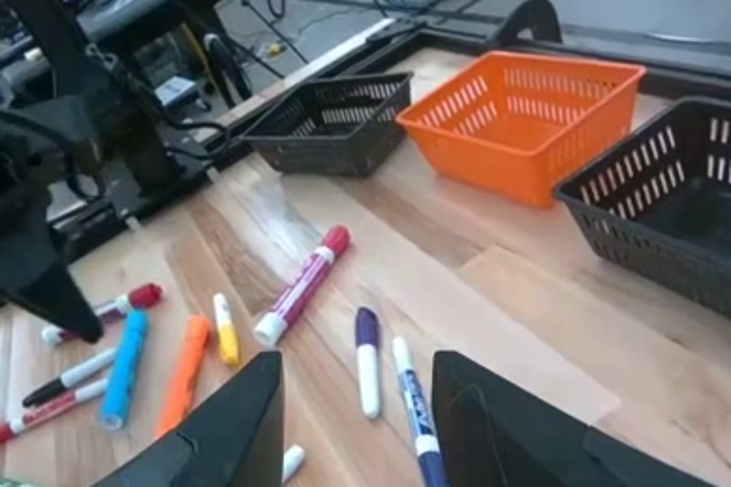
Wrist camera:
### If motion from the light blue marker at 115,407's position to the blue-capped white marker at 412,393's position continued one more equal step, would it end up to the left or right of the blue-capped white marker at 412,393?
right

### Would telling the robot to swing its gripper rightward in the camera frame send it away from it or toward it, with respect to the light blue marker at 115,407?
away from it

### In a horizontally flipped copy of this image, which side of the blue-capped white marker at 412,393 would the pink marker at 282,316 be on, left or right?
right

